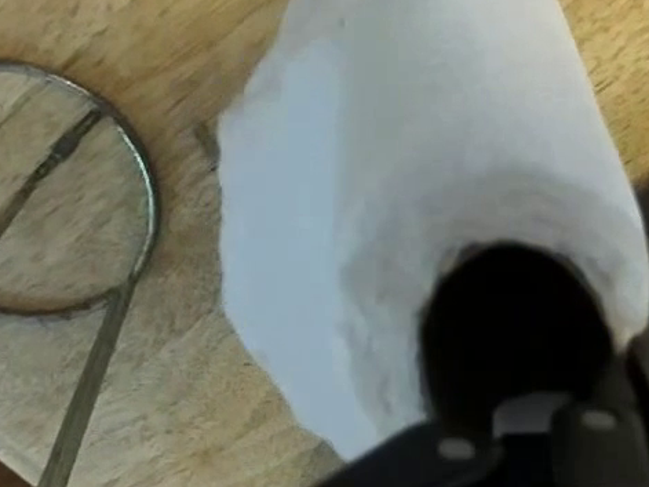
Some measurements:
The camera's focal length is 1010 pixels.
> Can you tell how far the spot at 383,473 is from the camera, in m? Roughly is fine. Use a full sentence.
The spot at 383,473 sits 0.11 m from the camera.
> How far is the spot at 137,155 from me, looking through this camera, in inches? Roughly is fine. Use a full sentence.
The depth of the spot at 137,155 is 18 in.
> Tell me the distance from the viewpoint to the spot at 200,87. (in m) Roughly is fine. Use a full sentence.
The distance from the camera to the spot at 200,87 is 0.45 m.
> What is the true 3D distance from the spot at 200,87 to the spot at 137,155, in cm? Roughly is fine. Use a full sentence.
In the real scene, the spot at 200,87 and the spot at 137,155 are separated by 4 cm, point to point.
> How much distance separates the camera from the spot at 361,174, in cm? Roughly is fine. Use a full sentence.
The spot at 361,174 has a depth from the camera of 17 cm.
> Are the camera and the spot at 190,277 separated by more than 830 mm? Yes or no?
no
